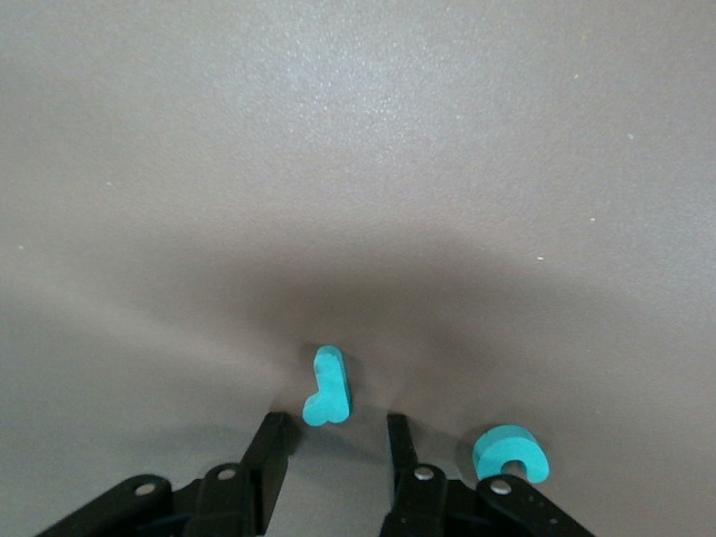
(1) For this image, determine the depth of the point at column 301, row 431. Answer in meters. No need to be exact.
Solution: 0.16 meters
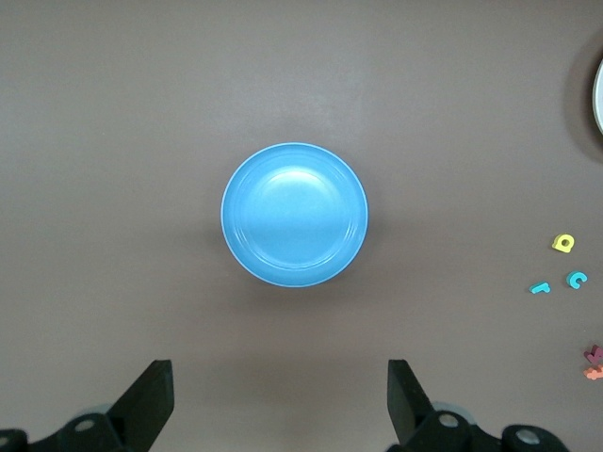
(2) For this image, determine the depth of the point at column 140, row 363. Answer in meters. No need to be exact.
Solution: 0.55 meters
